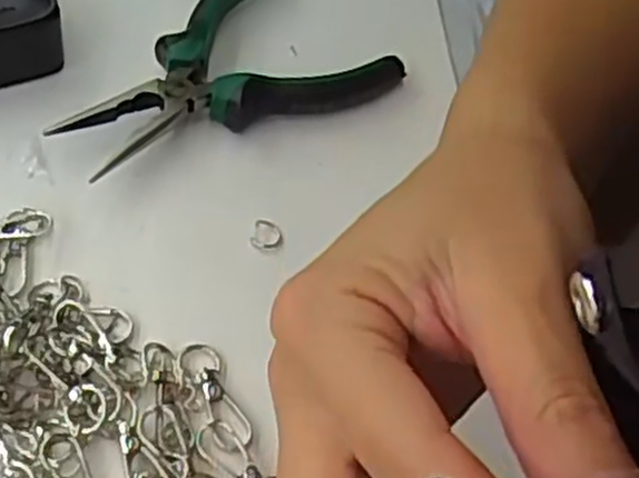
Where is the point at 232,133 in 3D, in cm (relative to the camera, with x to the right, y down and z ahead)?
(-3.8, -4.6, 35.9)

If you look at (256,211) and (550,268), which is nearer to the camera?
(550,268)

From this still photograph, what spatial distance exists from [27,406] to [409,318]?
0.489ft

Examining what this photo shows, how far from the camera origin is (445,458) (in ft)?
0.532

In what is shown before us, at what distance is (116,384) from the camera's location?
27.9 centimetres

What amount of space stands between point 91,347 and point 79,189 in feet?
0.233

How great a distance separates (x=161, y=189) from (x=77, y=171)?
35 mm

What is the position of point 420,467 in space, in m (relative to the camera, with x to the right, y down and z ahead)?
(0.018, 0.041, 0.161)

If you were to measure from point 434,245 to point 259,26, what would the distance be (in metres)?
0.258

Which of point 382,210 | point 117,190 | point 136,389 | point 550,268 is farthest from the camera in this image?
point 117,190

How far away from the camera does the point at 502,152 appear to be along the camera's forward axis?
8.31 inches

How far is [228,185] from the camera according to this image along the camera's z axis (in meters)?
0.342

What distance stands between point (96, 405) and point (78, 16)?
8.14 inches

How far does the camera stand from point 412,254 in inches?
7.39

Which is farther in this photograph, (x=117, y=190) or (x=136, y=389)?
(x=117, y=190)

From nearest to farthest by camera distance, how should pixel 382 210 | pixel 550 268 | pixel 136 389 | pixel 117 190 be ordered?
pixel 550 268 → pixel 382 210 → pixel 136 389 → pixel 117 190

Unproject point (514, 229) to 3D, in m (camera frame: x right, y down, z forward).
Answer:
(0.041, -0.002, 0.187)

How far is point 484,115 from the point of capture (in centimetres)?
23.5

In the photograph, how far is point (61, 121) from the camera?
1.087 feet

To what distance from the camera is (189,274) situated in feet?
1.040

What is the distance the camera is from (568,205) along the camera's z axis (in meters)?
0.199

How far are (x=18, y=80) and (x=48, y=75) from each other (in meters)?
0.014
